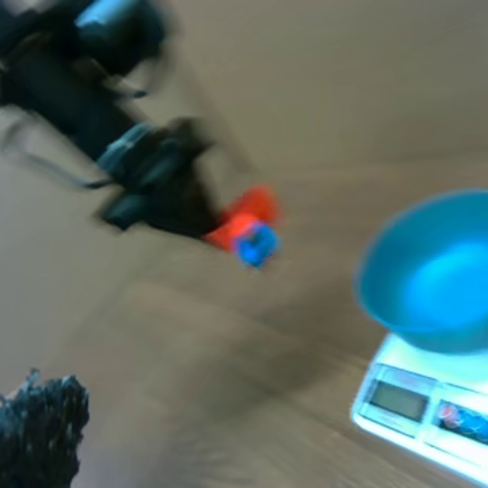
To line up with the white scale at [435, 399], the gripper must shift right.
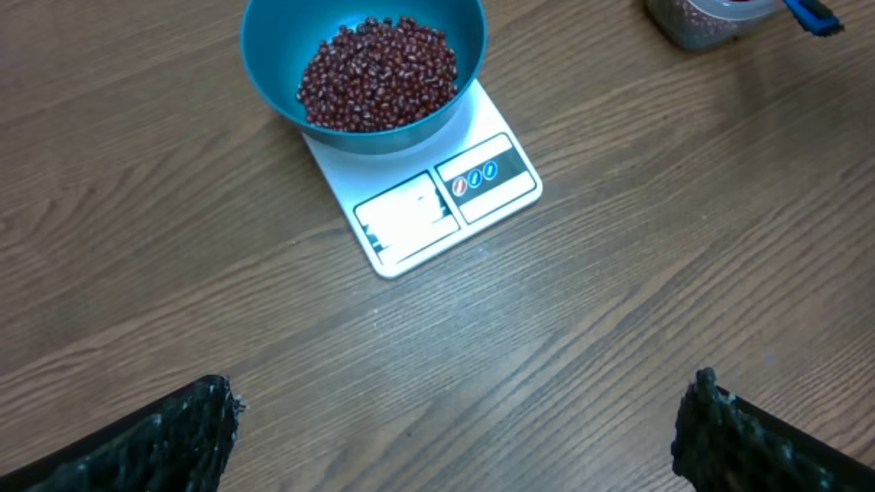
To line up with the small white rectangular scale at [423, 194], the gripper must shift left.
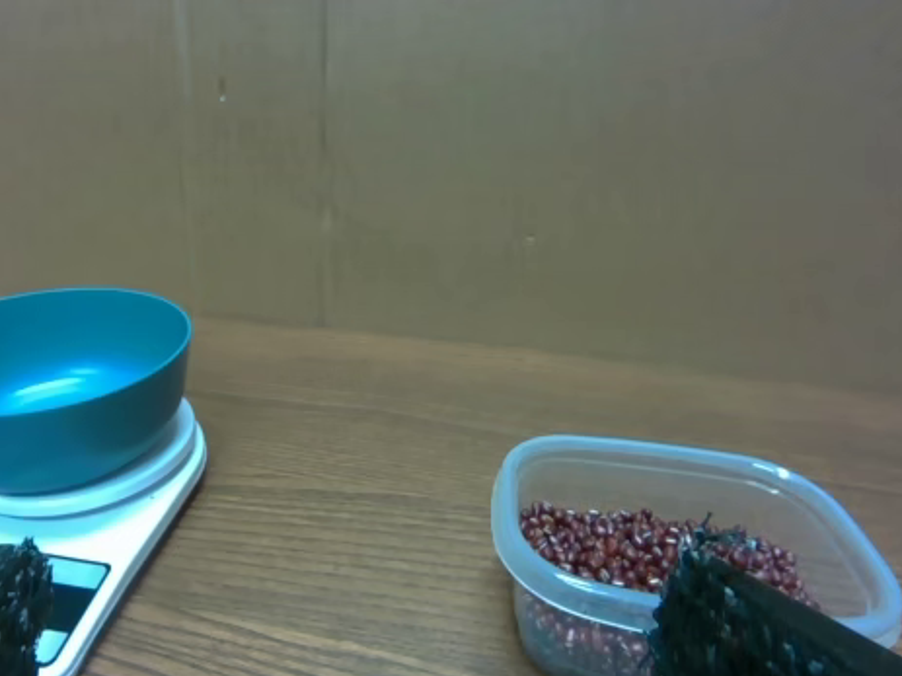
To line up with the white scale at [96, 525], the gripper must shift left.
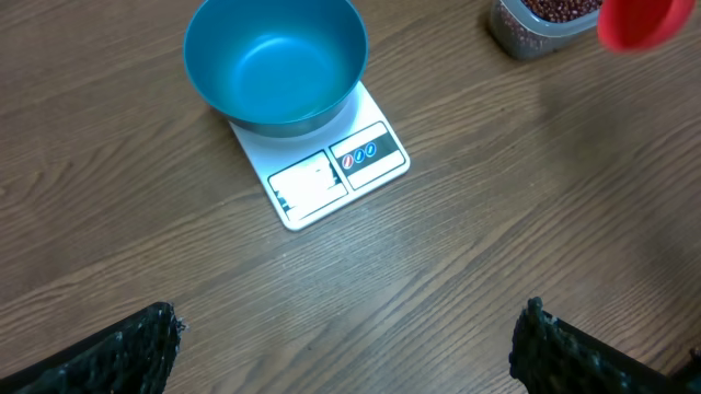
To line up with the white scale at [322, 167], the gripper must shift left.
